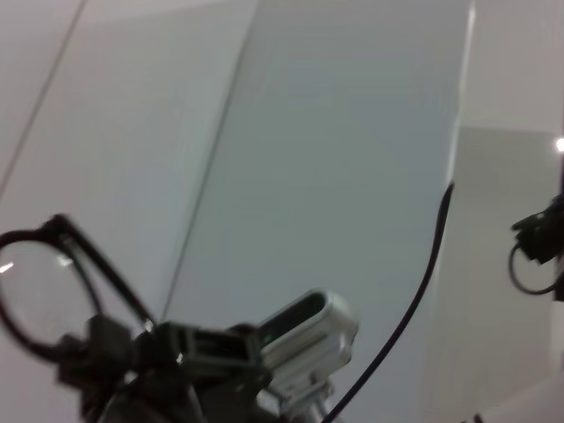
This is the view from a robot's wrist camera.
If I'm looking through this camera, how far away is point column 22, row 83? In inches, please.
21.7 in
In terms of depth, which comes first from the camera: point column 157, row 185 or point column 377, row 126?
Point column 157, row 185
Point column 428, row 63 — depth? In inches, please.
38.8 in
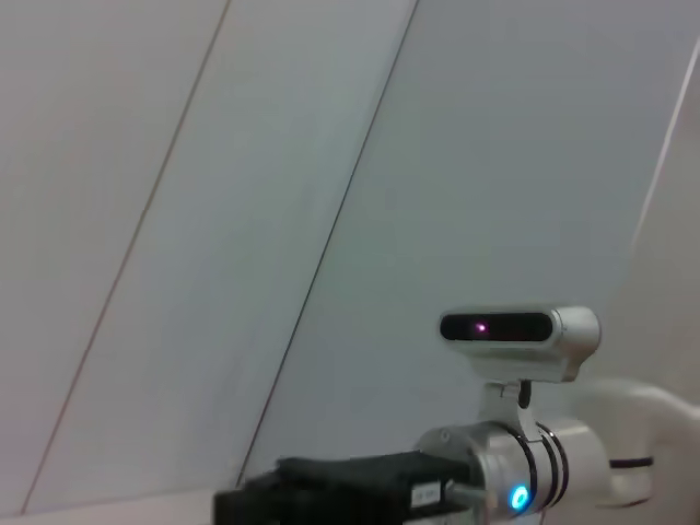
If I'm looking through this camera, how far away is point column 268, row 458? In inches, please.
36.8 in
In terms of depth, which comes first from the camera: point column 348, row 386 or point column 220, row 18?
Point column 220, row 18
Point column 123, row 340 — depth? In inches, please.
25.1 in
